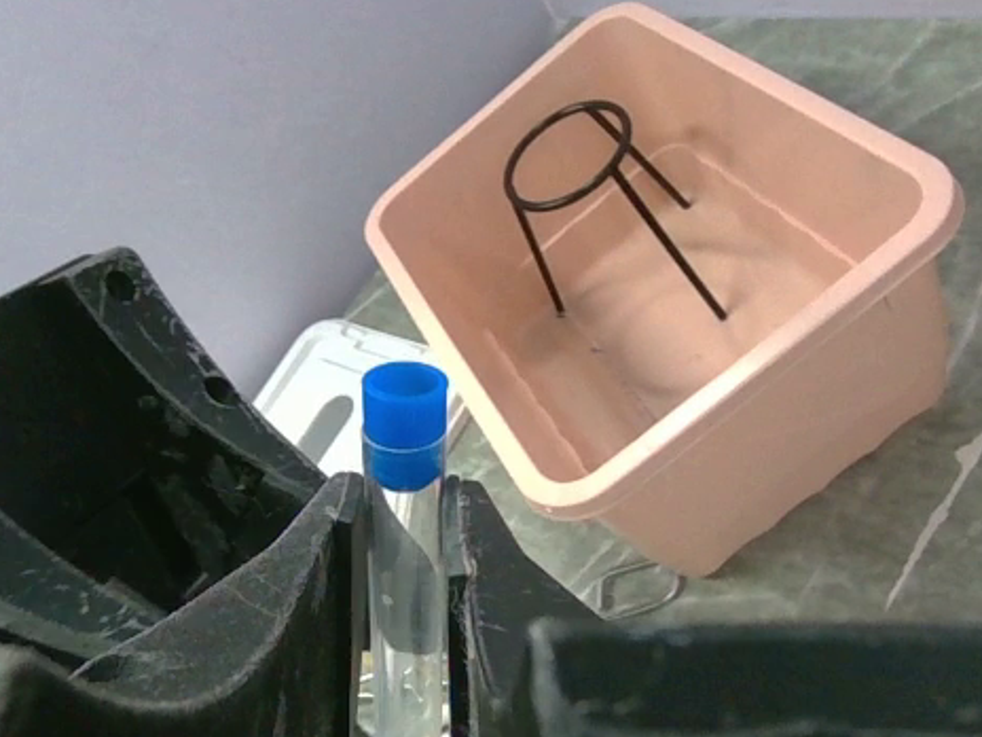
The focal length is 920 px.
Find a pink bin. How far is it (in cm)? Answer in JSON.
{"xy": [625, 369], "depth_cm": 58.2}
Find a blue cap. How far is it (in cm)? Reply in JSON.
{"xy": [401, 386], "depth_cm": 13.5}
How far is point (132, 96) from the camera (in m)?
0.66
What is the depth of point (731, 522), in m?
0.44
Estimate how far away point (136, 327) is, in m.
0.20
